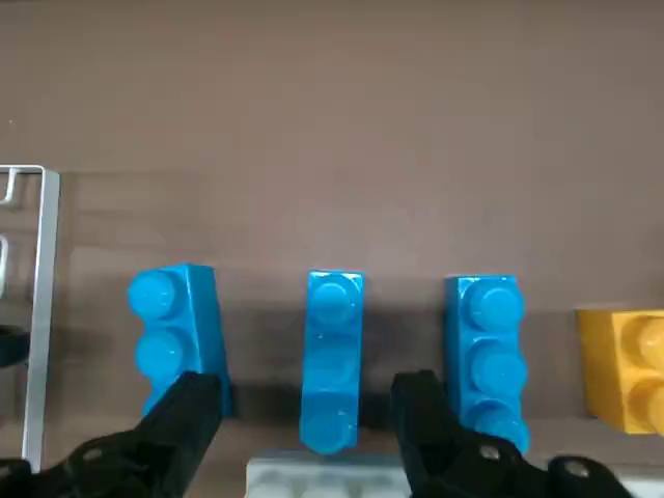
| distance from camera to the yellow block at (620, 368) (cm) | 21 |
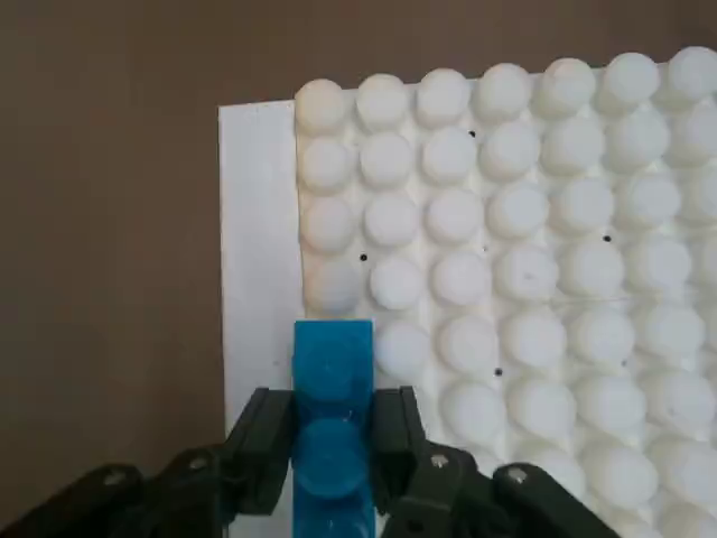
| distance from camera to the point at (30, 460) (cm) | 23 |
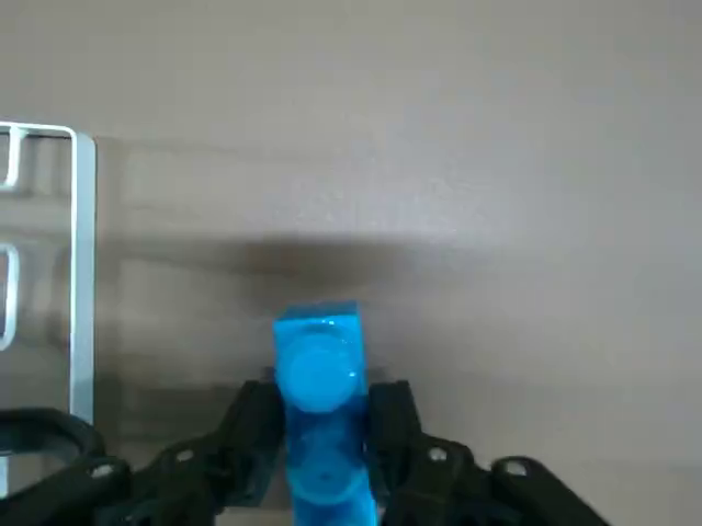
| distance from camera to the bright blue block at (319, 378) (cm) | 13 |
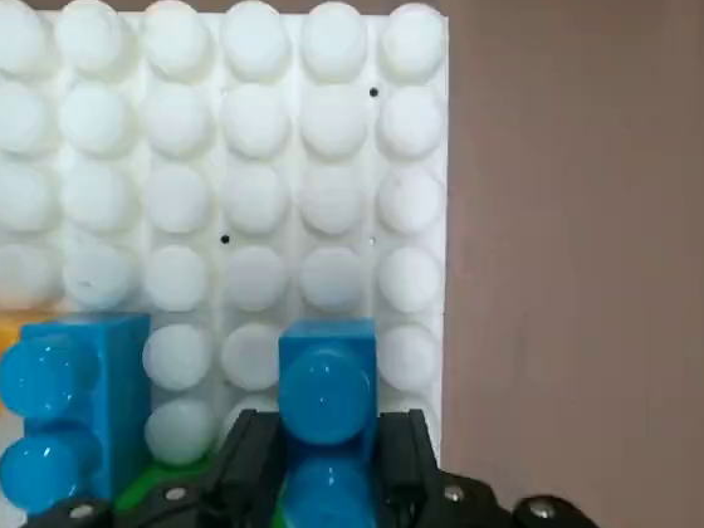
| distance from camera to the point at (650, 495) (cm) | 23 |
